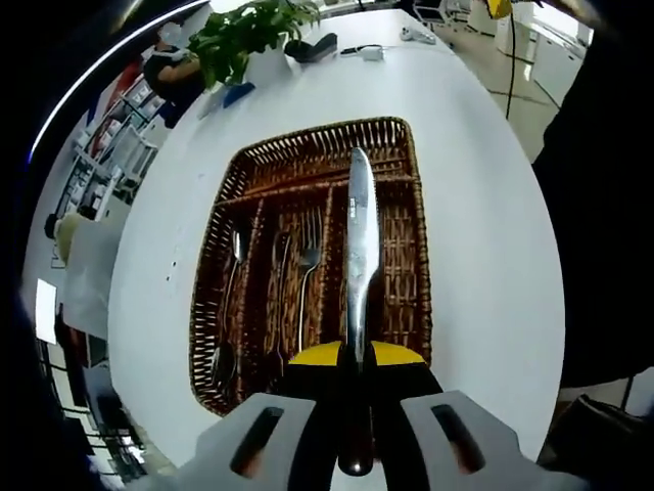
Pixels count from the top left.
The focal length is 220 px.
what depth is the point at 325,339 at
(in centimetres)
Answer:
About 17.5 centimetres from the camera.
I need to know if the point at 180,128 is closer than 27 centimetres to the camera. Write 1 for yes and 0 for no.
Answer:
0
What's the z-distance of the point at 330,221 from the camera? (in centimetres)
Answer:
Around 19.9 centimetres.
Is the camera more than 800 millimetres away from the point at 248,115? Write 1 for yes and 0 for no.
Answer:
0
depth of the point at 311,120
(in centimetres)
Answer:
The depth is 33.2 centimetres.
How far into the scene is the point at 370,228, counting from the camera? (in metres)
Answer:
Roughly 0.128 metres.
